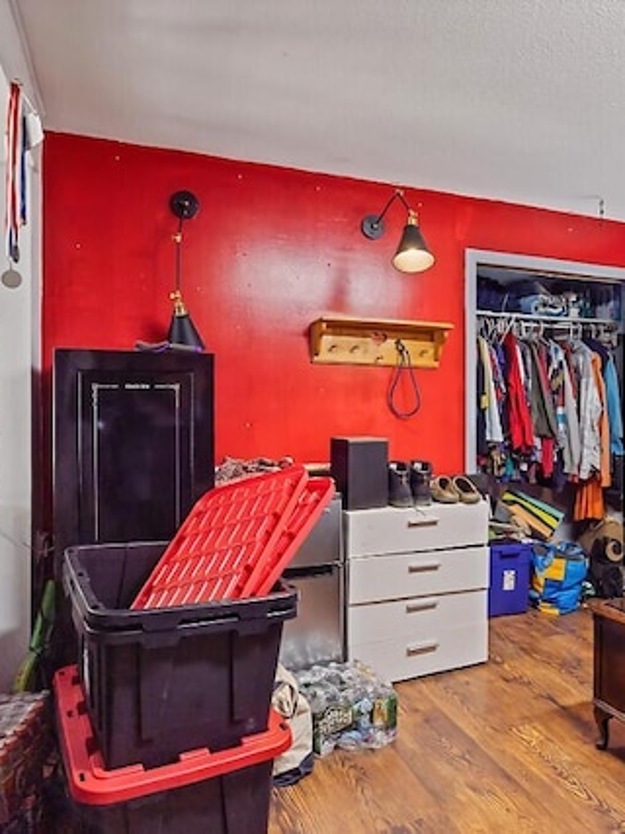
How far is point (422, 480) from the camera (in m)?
2.850
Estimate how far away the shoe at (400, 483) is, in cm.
277.7
